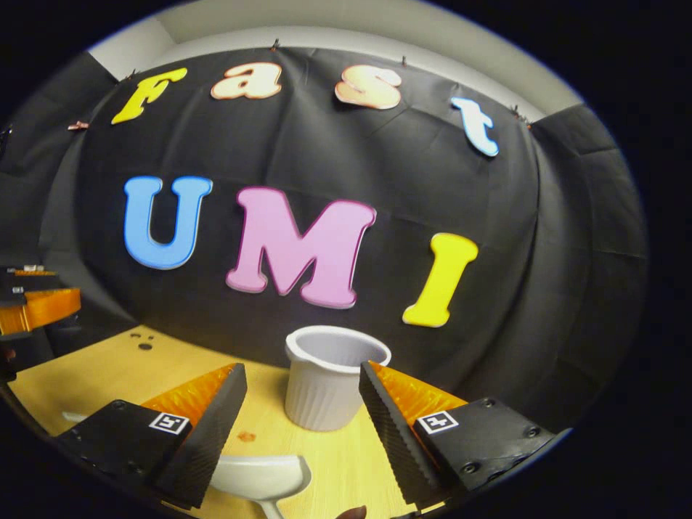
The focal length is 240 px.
Q: The point at (495, 279): how much farther than the ribbed white plastic garbage bin @ (329, 386) (mm)?
A: By about 322mm.
Q: For the point at (192, 352) and the point at (267, 424), whose distance to the camera is larger?
A: The point at (192, 352), by depth.
Q: depth from camera for the point at (139, 180)
Use mm.
A: Close to 483mm.
Q: Can you tell if the point at (401, 117) is closer to the camera than the point at (490, 271)? (yes/no)
A: Yes.
Q: How much distance lies between the point at (127, 274) and the ribbed white plastic garbage bin @ (329, 386), point to point (mm)?
A: Around 794mm.
